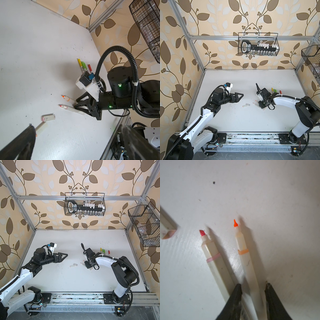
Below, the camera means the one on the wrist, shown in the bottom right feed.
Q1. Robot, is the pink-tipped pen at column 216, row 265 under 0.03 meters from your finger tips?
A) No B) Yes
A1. A

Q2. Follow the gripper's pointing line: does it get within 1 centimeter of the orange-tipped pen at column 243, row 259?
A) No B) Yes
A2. A

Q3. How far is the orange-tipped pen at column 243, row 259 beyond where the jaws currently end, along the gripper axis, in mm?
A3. 7 millimeters

